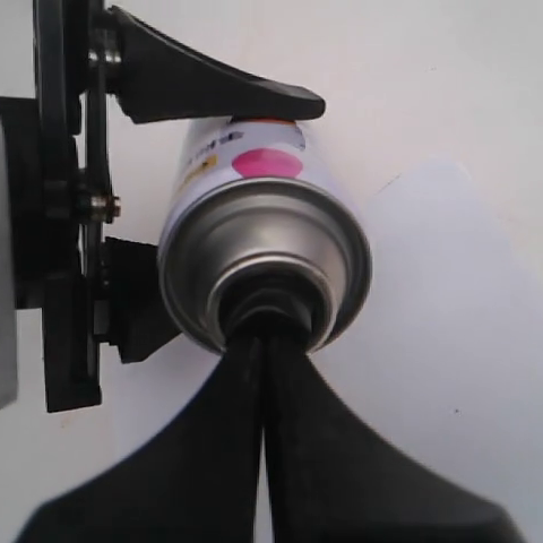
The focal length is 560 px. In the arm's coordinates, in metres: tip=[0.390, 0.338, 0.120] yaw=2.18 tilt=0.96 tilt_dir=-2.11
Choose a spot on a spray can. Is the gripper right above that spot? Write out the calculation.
Spray can: at (263, 236)
Spot straight below the gripper: (419, 473)
Error right in the picture ≈ 0.002 m
Error up in the picture ≈ 0.040 m
Picture right, in the arm's axes = (cos(yaw), sin(yaw)) = (cos(2.18), sin(2.18)) = (-0.572, 0.820)
Picture up, in the arm's axes = (-sin(yaw), cos(yaw)) = (-0.820, -0.572)
Move = error right * picture right + error up * picture up = 0.002 * (-0.572, 0.820) + 0.040 * (-0.820, -0.572) = (-0.034, -0.021) m
Goal = tip + move = (0.390, 0.338) + (-0.034, -0.021) = (0.356, 0.317) m
Distance to move = sqrt((-0.034)^2 + (-0.021)^2) = 0.040 m
Lined up (within 0.02 m)? 0.040 >= 0.02, so no
